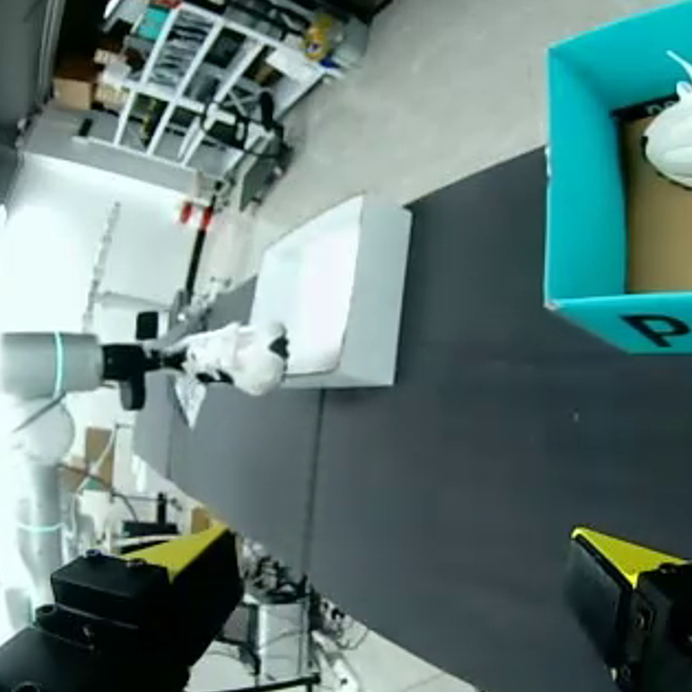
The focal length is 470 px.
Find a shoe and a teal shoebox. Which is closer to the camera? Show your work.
Shoe: at (238, 354), depth ≈ 62.5 cm
Teal shoebox: at (614, 69), depth ≈ 37.2 cm
Comparison: 37.2 < 62.5
Closer to the camera: teal shoebox
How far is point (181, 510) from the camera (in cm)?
412.6
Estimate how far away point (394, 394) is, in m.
0.70
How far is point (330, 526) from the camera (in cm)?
77.8
